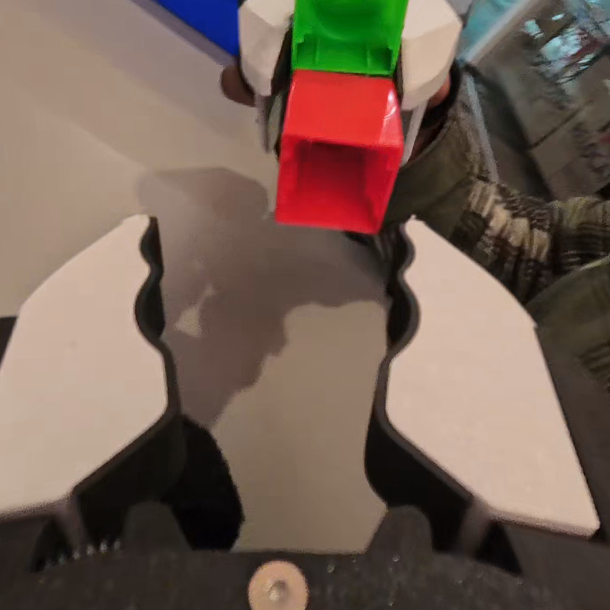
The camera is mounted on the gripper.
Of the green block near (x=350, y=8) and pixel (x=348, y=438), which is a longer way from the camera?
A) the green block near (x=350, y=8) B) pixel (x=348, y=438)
B
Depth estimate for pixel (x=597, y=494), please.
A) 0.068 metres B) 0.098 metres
A
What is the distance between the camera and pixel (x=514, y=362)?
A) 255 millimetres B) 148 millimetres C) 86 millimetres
C
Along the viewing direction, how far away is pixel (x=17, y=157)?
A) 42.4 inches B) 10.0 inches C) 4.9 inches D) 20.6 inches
B
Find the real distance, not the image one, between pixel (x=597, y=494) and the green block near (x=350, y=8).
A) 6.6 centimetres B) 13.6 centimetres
B
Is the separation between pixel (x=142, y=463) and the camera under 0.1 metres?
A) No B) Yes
B
